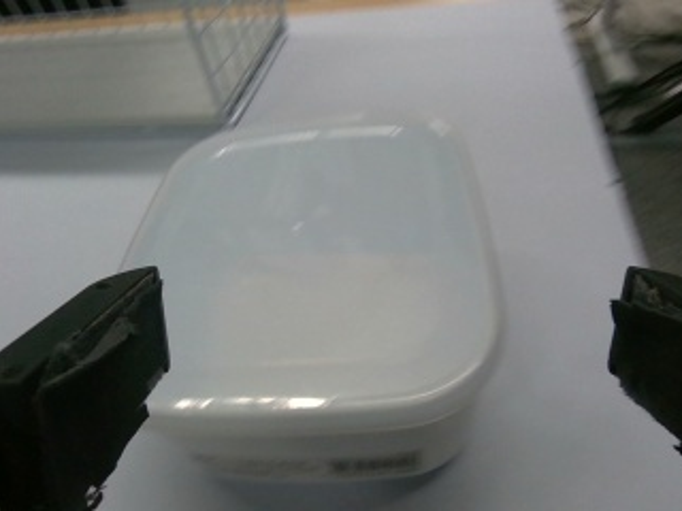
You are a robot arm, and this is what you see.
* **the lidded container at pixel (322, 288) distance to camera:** 21.8 cm
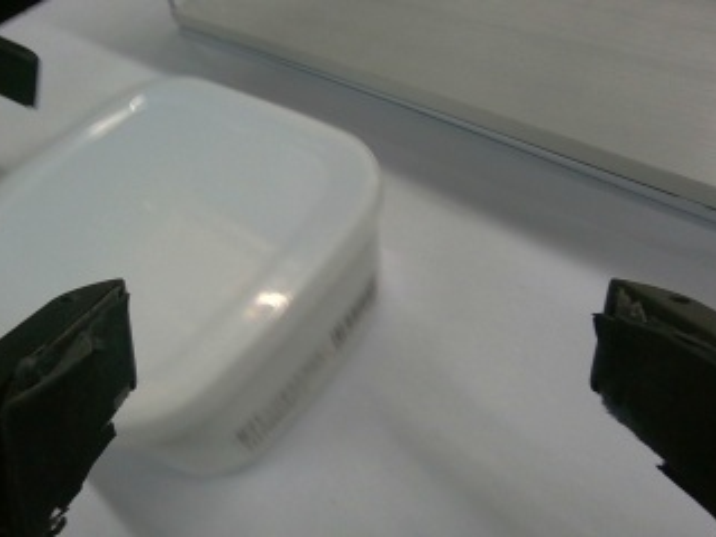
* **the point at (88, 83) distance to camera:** 31.6 cm
